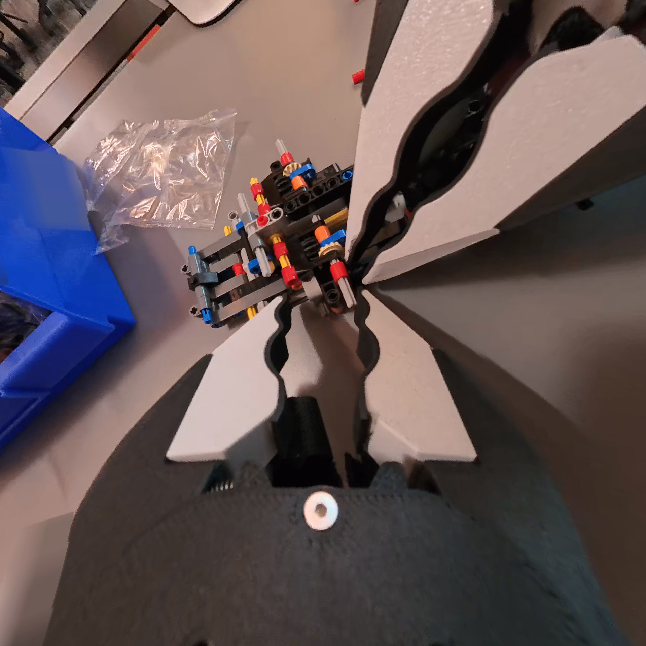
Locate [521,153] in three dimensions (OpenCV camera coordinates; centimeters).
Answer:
(5.3, -4.5, 7.2)

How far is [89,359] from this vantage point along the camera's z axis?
19.4 centimetres

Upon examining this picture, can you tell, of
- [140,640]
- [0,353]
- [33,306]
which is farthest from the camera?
[0,353]

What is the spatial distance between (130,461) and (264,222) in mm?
115

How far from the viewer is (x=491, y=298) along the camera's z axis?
13.3 cm

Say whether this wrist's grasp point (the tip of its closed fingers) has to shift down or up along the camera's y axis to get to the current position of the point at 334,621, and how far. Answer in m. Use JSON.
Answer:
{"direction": "down", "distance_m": 0.057}

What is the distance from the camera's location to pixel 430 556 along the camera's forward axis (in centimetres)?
4.4

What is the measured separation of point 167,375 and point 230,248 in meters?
0.10

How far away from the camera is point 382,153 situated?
96mm

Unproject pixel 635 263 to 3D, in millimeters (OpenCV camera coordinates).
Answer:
(136, -26, 118)

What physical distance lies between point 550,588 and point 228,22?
40.9 centimetres

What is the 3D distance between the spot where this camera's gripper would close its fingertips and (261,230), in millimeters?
47

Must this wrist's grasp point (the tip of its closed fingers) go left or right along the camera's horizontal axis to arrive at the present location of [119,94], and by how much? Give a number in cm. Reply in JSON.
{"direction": "left", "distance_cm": 21.6}

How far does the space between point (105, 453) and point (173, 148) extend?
0.24 meters

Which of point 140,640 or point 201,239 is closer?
point 140,640

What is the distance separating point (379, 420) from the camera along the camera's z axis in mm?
69

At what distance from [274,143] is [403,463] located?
0.734ft

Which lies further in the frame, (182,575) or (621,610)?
(621,610)

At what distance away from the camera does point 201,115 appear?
0.777 feet

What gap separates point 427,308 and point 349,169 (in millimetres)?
82

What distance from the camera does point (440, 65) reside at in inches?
2.97

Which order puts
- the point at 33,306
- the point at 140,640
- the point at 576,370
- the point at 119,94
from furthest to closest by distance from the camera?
the point at 119,94 > the point at 33,306 > the point at 576,370 > the point at 140,640

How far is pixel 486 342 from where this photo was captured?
0.424 feet

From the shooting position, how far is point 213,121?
8.61 inches

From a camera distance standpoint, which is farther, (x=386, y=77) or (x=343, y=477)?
(x=343, y=477)

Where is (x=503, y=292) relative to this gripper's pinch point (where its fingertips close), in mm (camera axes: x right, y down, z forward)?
(87, 1, -20)

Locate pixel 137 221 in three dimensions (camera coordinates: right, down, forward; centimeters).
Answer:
(-15.4, -8.4, 22.6)
